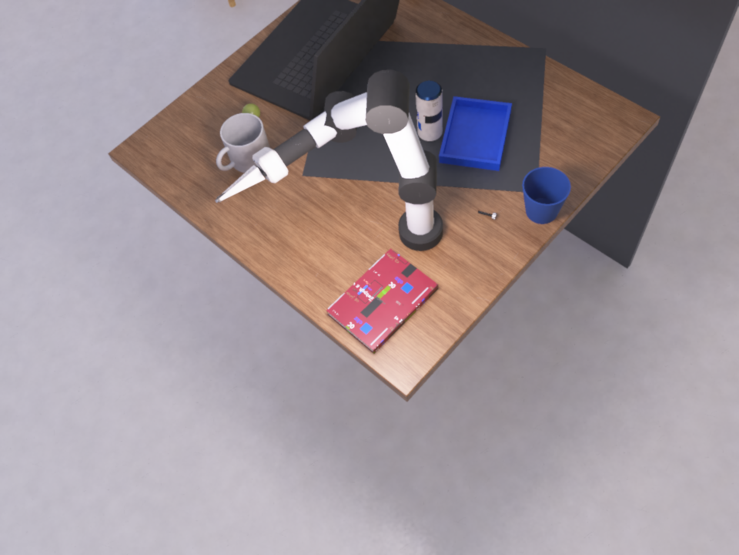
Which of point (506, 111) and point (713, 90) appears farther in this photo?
point (713, 90)

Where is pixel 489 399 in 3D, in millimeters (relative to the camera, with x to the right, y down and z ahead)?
(357, 362, 2244)

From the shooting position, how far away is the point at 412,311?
1410 mm

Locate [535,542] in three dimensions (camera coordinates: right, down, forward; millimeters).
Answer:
(447, 712, 2038)

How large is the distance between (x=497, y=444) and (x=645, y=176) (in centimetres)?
85.2

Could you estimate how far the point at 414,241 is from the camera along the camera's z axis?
1.463 meters

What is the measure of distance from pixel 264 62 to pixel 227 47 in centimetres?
141.1

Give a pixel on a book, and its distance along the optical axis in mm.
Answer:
(382,301), 1422 mm

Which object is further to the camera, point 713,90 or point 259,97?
point 713,90

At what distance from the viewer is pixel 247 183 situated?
4.710ft

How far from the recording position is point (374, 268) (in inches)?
57.42

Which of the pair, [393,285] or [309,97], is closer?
[393,285]

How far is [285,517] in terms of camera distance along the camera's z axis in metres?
2.129

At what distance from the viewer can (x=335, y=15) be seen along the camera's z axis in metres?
1.819

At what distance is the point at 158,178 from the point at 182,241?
1005 mm

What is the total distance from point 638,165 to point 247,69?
1060 mm

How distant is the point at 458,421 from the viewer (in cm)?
222.0

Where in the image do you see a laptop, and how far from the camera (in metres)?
(296,47), 1.779 metres

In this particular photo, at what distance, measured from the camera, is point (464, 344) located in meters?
2.338
